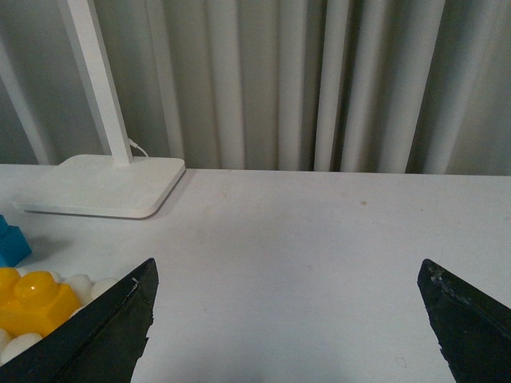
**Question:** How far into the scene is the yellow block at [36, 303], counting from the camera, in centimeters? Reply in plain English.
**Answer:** That's 22.5 centimeters.

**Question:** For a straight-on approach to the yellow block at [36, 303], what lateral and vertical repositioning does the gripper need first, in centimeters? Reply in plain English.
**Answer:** It needs 16.5 centimeters to the left and 11.0 centimeters down.

